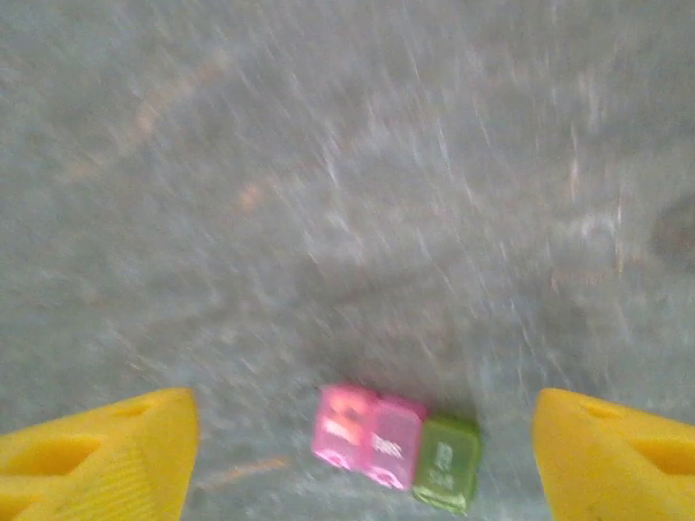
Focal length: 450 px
(1) side-to-side offset of the containers @ <394, 443> from fingertips
Solution: 1.5 centimetres right.
(2) Along the approach vector, what's the offset from the TCP to the containers @ <394, 443>?
Solution: 9.4 centimetres more.
(3) How far above or below the gripper's pointing line is the containers @ <394, 443> in the wrist camera image?
Solution: 12.3 centimetres down in the tool frame.
